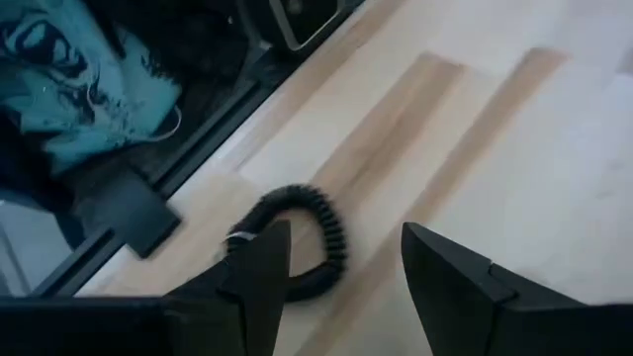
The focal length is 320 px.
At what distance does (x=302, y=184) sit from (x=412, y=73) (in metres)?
0.080

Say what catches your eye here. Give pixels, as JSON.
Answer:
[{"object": "black coiled ring", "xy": [301, 246]}]

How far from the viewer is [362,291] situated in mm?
122

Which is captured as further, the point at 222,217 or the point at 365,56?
the point at 365,56

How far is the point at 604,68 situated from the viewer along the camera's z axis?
0.459 feet

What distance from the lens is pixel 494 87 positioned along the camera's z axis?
14.9 cm

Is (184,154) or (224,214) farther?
(184,154)

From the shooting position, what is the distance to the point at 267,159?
0.160 meters

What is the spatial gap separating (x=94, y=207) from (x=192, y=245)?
0.200ft

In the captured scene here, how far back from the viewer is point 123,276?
14.9cm

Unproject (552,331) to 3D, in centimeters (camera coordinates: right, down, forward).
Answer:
(3.4, 2.2, 4.6)

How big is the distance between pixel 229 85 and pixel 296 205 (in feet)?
0.304

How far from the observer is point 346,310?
0.393 ft

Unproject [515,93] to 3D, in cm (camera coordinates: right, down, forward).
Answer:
(9.0, -3.9, 14.5)

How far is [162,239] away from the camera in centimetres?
15.2

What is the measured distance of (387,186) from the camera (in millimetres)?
139

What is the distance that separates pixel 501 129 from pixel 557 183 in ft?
0.101
